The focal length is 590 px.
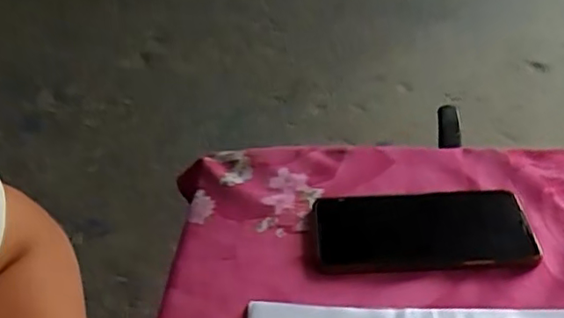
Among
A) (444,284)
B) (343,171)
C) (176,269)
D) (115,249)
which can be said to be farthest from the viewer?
(115,249)

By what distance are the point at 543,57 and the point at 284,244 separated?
1338 mm

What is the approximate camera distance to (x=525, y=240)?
0.421 metres

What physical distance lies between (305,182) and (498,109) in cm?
102.0

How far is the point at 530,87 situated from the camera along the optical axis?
1360 millimetres

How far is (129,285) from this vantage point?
3.874 ft

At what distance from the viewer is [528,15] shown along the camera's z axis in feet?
4.900

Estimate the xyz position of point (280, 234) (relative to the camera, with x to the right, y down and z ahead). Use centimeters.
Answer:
(-0.1, 5.9, 46.8)

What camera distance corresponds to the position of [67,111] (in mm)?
1599

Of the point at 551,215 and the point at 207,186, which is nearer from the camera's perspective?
the point at 551,215

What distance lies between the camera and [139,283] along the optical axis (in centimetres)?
118.7

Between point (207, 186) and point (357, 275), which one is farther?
point (207, 186)

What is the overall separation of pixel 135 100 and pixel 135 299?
0.652 metres

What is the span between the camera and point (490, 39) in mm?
1536

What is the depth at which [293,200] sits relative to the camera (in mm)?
491

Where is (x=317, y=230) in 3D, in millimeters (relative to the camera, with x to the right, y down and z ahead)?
(28, 55, 458)

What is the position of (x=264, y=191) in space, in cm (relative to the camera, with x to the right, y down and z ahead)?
(-1.5, 2.7, 50.4)

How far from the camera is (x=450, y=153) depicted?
523 mm

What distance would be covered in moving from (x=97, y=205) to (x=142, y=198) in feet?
0.339

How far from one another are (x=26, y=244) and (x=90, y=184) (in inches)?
43.62

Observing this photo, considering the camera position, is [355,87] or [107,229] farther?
[355,87]

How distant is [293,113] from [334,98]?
0.122 m

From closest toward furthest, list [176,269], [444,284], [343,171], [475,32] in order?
1. [444,284]
2. [176,269]
3. [343,171]
4. [475,32]
